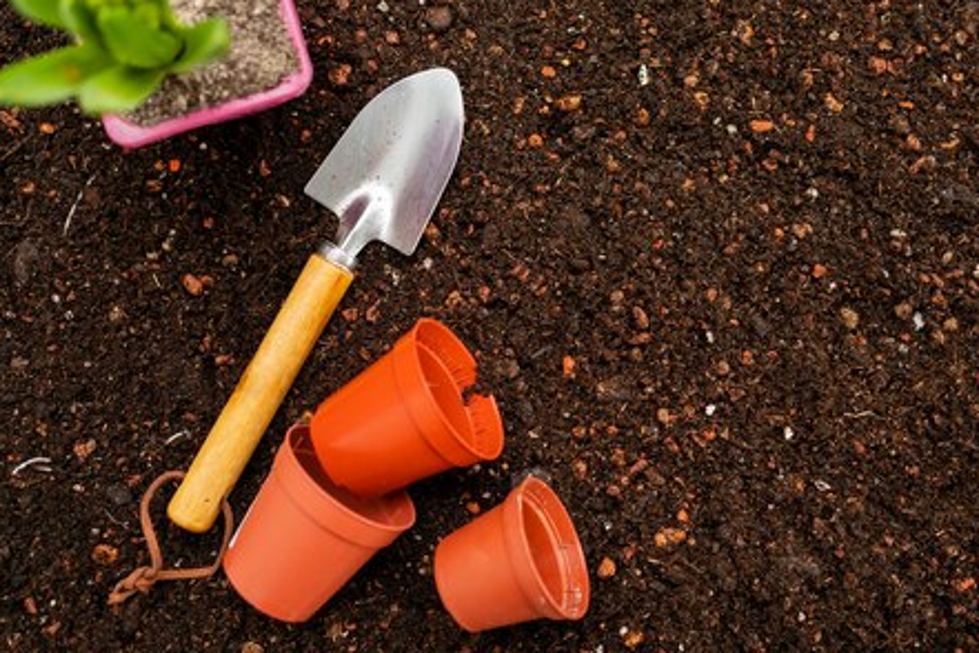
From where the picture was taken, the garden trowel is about eight hundred sixty-four millimetres away.
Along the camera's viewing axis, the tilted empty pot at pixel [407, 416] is seven hundred ninety-three millimetres out.
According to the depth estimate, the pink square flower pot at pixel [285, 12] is eight hundred twenty-six millimetres from the camera.
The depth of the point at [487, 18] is eight hundred ninety-seven millimetres.
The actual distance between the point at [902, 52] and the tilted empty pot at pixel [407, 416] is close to three hundred three millimetres.
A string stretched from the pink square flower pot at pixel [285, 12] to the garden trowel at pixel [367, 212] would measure one hundred one millimetres.
